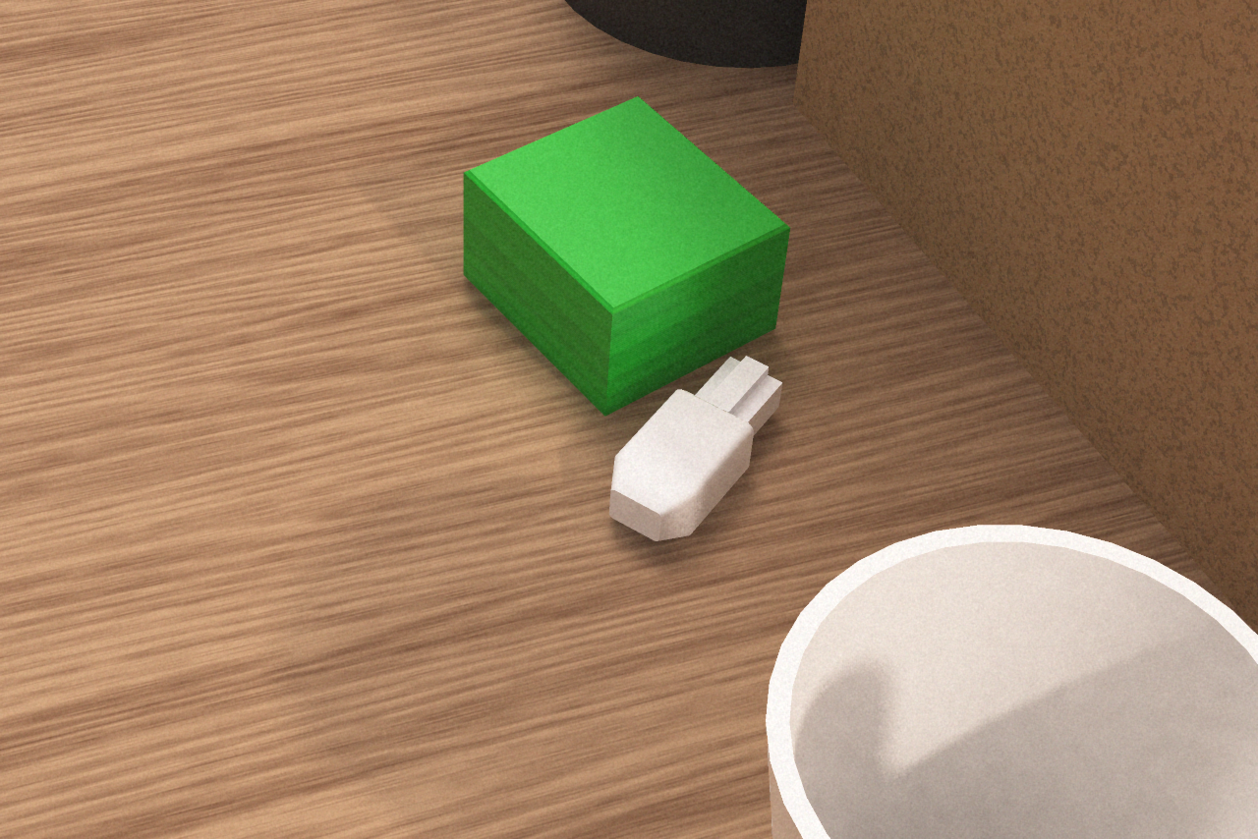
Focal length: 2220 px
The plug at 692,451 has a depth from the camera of 400 millimeters.
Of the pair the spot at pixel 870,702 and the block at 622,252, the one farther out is the block at 622,252.
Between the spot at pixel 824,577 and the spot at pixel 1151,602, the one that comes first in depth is the spot at pixel 1151,602.
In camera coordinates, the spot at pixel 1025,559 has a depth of 304 millimeters.
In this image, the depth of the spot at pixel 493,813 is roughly 359 millimeters.
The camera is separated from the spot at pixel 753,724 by 374 millimeters.
